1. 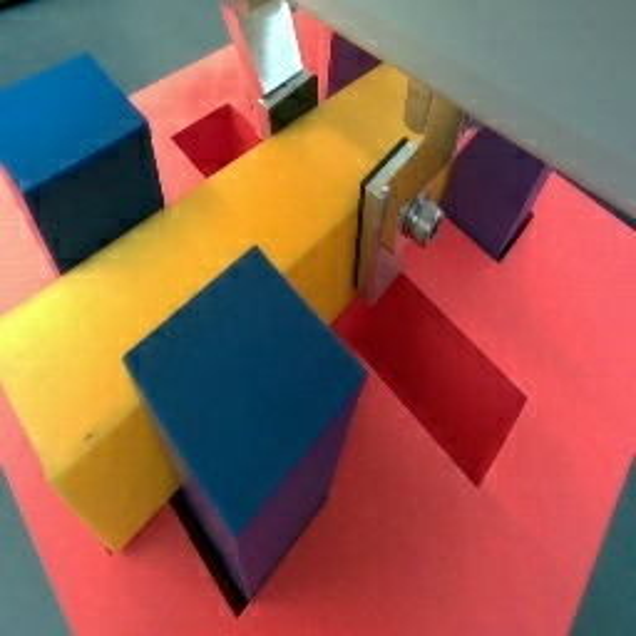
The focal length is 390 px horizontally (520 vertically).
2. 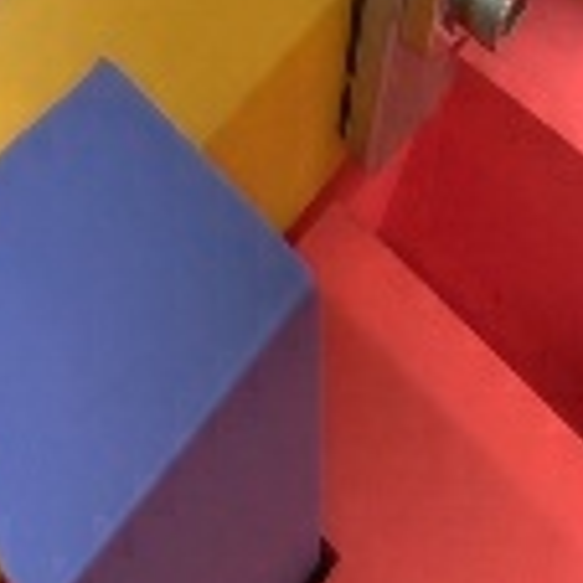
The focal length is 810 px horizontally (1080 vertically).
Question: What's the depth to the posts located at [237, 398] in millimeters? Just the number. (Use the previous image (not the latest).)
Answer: 64

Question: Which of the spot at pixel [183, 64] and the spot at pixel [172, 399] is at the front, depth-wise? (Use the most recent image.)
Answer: spot at pixel [172, 399]

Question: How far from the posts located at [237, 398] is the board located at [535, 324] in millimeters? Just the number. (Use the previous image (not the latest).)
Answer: 128

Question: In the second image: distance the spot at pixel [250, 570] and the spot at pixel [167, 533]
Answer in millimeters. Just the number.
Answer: 24

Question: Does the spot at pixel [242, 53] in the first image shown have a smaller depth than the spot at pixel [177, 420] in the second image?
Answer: no

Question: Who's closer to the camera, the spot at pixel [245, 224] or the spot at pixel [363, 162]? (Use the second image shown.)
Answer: spot at pixel [245, 224]

